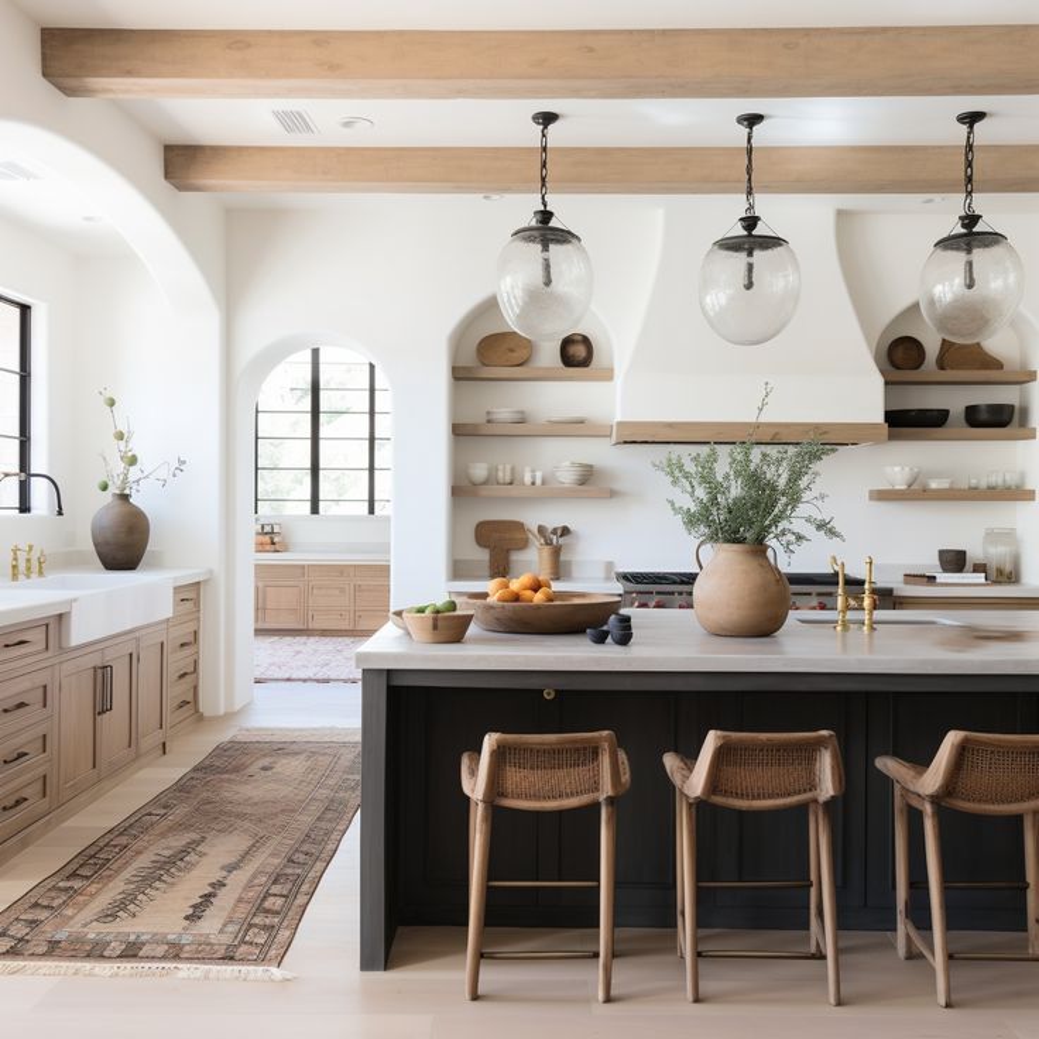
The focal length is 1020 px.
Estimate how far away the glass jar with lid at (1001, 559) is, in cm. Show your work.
Opposite edges: (1000, 528), (1001, 584)
Physical span ~ 32.8 cm
Apparent span = sqrt((1001 - 1000)**2 + (584 - 528)**2) = 56 px
Depth = focal length * physical span / apparent span = 1020 * 32.8 / 56 = 597.4 cm
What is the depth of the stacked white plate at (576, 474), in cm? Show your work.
Opposite edges: (554, 473), (593, 475)
Physical span ~ 22.8 cm
Apparent span = sqrt((593 - 554)**2 + (475 - 473)**2) = 39 px
Depth = focal length * physical span / apparent span = 1020 * 22.8 / 39 = 596.3 cm
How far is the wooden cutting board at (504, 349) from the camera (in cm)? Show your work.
Opposite edges: (475, 349), (533, 349)
Physical span ~ 35.2 cm
Apparent span = 533 - 475 = 58 px
Depth = focal length * physical span / apparent span = 1020 * 35.2 / 58 = 619.0 cm
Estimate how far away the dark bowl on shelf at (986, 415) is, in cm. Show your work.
Opposite edges: (964, 415), (1014, 415)
Physical span ~ 29.5 cm
Apparent span = 1014 - 964 = 50 px
Depth = focal length * physical span / apparent span = 1020 * 29.5 / 50 = 601.8 cm
